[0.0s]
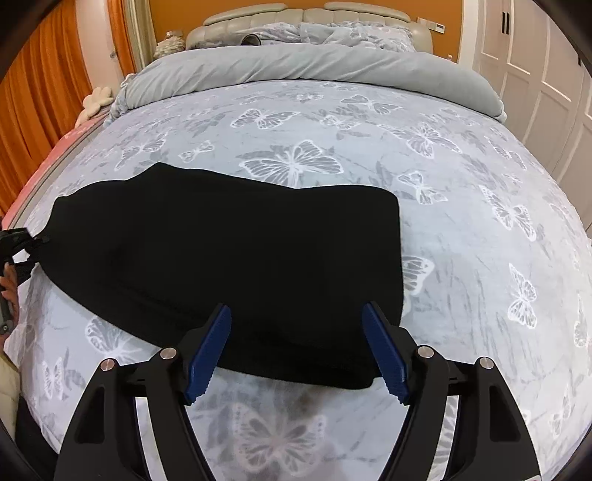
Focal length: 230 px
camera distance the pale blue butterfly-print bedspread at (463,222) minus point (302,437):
0.104 metres
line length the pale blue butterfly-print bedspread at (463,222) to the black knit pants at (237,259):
0.257 metres
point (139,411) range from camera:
0.123 metres
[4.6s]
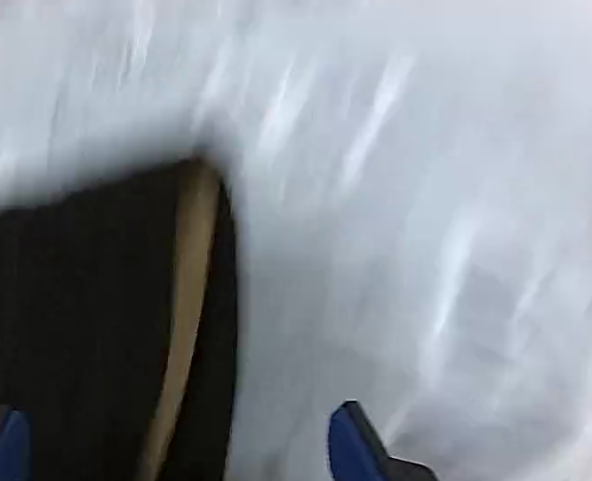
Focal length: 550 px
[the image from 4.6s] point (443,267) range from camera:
0.202 metres
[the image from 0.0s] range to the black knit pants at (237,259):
0.195 metres
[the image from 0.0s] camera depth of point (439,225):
0.223 metres
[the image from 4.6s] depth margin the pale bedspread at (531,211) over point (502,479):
0.049 metres
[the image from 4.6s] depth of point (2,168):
0.328 metres
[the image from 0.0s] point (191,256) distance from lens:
0.199 metres
